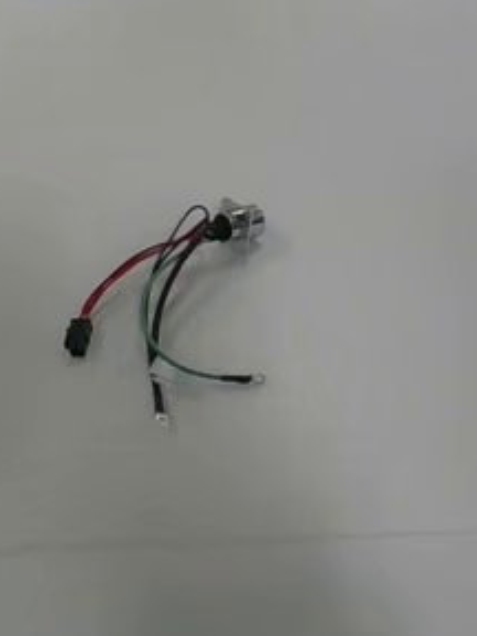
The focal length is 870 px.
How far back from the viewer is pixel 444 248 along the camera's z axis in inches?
24.76

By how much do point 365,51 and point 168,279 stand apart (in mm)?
311

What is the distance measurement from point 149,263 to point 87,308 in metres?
0.060

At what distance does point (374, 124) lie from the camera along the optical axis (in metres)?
0.719

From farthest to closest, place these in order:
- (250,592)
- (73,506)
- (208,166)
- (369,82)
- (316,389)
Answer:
(369,82), (208,166), (316,389), (73,506), (250,592)

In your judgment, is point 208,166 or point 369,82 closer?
point 208,166

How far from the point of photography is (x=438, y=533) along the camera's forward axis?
0.496 meters

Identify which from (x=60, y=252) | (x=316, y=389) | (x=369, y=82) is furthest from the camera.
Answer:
(x=369, y=82)

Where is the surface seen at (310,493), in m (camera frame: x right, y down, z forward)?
(0.040, 0.101, 0.516)

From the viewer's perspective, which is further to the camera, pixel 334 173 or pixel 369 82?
pixel 369 82

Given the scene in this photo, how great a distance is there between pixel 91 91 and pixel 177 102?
8.6 cm

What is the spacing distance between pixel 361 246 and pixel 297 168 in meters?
0.096

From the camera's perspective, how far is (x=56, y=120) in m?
0.762

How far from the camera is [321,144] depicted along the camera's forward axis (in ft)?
2.333

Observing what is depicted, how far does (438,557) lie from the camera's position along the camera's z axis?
1.599ft

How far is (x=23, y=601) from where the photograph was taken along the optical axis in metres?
0.483

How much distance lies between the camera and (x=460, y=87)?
0.742 meters

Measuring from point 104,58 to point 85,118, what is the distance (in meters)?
0.091

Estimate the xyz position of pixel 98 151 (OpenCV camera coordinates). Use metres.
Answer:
(-0.120, -0.143, 0.729)

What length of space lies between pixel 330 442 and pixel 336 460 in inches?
0.49

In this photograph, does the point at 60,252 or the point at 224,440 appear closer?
the point at 224,440

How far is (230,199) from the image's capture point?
26.38 inches

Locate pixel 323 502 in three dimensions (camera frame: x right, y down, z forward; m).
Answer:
(0.047, 0.105, 0.512)
